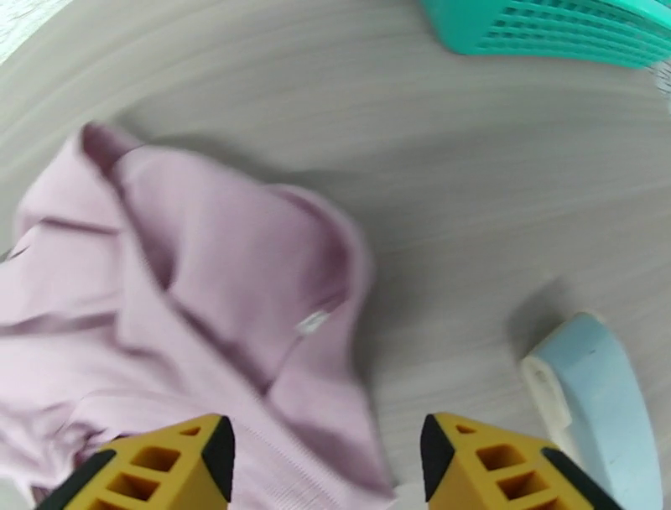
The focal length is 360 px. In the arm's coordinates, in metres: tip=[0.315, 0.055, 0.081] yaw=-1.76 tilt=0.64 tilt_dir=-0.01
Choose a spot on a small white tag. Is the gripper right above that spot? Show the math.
Small white tag: at (313, 324)
Going straight down, the gripper lands at: (358, 386)
Gap right in the picture ≈ -0.021 m
Gap up in the picture ≈ 0.030 m
Picture right, in the arm's axes = (cos(yaw), sin(yaw)) = (cos(-1.76), sin(-1.76)) = (-0.188, -0.982)
Picture up, in the arm's axes = (-sin(yaw), cos(yaw)) = (0.982, -0.188)
Move = gap right * picture right + gap up * picture up = -0.021 * (-0.188, -0.982) + 0.030 * (0.982, -0.188) = (0.033, 0.015) m
Goal = tip + move = (0.315, 0.055) + (0.033, 0.015) = (0.348, 0.070) m
Distance to move = sqrt(0.033^2 + 0.015^2) = 0.036 m
Lined up (within 0.02 m)? 0.036 >= 0.02, so no
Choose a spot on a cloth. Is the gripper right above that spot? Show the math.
Cloth: at (194, 277)
Going straight down, the gripper lands at: (358, 386)
Gap right in the picture ≈ -0.081 m
Gap up in the picture ≈ 0.052 m
Picture right, in the arm's axes = (cos(yaw), sin(yaw)) = (cos(-1.76), sin(-1.76)) = (-0.188, -0.982)
Picture up, in the arm's axes = (-sin(yaw), cos(yaw)) = (0.982, -0.188)
Move = gap right * picture right + gap up * picture up = -0.081 * (-0.188, -0.982) + 0.052 * (0.982, -0.188) = (0.066, 0.070) m
Goal = tip + move = (0.315, 0.055) + (0.066, 0.070) = (0.381, 0.125) m
Distance to move = sqrt(0.066^2 + 0.070^2) = 0.096 m
Lined up (within 0.02 m)? 0.096 >= 0.02, so no
